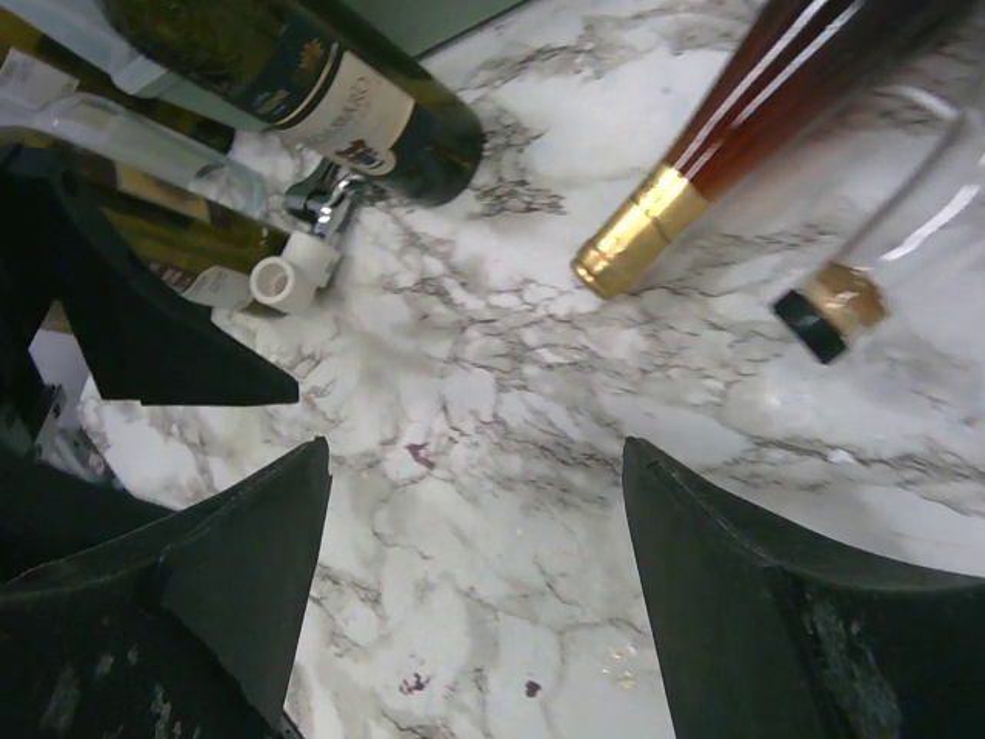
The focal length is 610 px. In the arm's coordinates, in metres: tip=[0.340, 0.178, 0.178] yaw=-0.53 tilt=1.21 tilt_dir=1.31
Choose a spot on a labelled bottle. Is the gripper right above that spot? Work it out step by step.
Labelled bottle: at (931, 224)
Going straight down, the gripper lands at: (690, 488)
Error right in the image ≈ 0.105 m
Error up in the image ≈ 0.073 m
Image right, in the arm's axes = (cos(yaw), sin(yaw)) = (cos(-0.53), sin(-0.53)) = (0.863, -0.506)
Image up, in the arm's axes = (-sin(yaw), cos(yaw)) = (0.506, 0.863)
Move = error right * image right + error up * image up = 0.105 * (0.863, -0.506) + 0.073 * (0.506, 0.863) = (0.128, 0.010) m
Goal = tip + move = (0.340, 0.178) + (0.128, 0.010) = (0.468, 0.188) m
Distance to move = sqrt(0.128^2 + 0.010^2) = 0.128 m
Lined up (within 0.02 m)? 0.128 >= 0.02, so no
